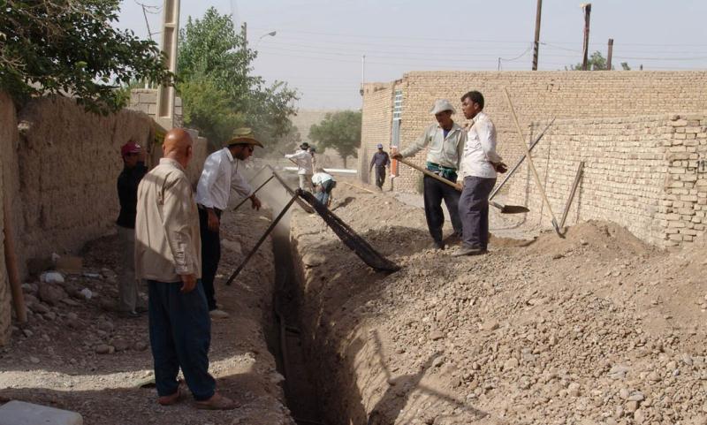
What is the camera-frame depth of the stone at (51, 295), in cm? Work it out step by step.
Edge pixels: (37, 293), (65, 293)
Actual span across the line of sight ~ 23.5 cm
Span in pixels = 65 - 37 = 28 px
Focal length ~ 750 px
Depth = focal length * actual span / span in pixels = 750 * 23.5 / 28 = 629.5 cm
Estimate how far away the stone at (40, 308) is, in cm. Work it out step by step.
Edge pixels: (30, 306), (50, 311)
Actual span across the line of sight ~ 16.6 cm
Span in pixels = sqrt((50 - 30)**2 + (311 - 306)**2) = 21 px
Depth = focal length * actual span / span in pixels = 750 * 16.6 / 21 = 592.9 cm
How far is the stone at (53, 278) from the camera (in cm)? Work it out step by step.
Edge pixels: (39, 276), (64, 278)
Actual span across the line of sight ~ 21.5 cm
Span in pixels = sqrt((64 - 39)**2 + (278 - 276)**2) = 25 px
Depth = focal length * actual span / span in pixels = 750 * 21.5 / 25 = 645.0 cm
